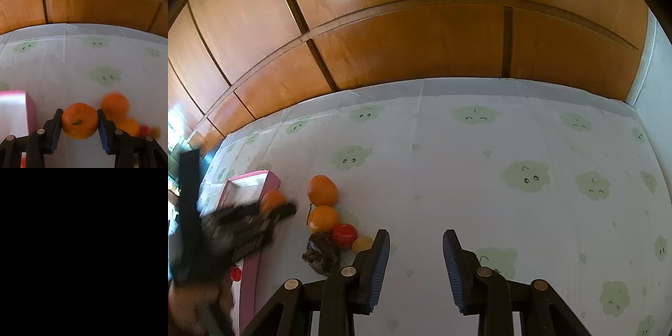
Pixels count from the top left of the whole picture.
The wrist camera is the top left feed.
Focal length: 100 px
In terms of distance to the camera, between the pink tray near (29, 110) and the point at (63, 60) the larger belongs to the point at (63, 60).
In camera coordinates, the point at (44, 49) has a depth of 0.21 m.
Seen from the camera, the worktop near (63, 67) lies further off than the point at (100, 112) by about 0.08 m.
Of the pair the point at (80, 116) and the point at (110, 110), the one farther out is the point at (110, 110).
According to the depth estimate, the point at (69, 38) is 0.23 m from the camera.
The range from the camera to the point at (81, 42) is 0.23 m.
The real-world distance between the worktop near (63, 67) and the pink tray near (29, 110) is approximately 0.10 m.
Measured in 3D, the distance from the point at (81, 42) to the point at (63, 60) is 0.07 m.
